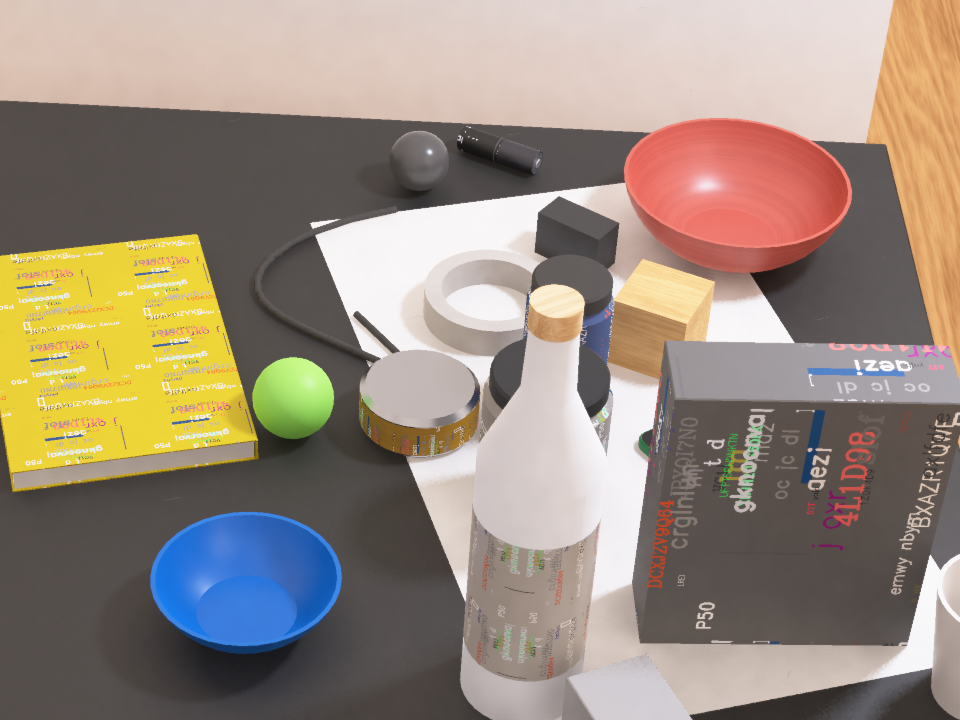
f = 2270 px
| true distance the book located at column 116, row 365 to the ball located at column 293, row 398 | 15 cm. |
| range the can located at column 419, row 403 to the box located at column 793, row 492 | 31 cm. |
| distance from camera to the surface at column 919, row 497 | 139 cm. |
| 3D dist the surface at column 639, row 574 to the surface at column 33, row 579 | 39 cm. |
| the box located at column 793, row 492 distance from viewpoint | 138 cm. |
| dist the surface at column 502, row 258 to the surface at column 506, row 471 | 47 cm. |
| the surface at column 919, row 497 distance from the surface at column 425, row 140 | 59 cm. |
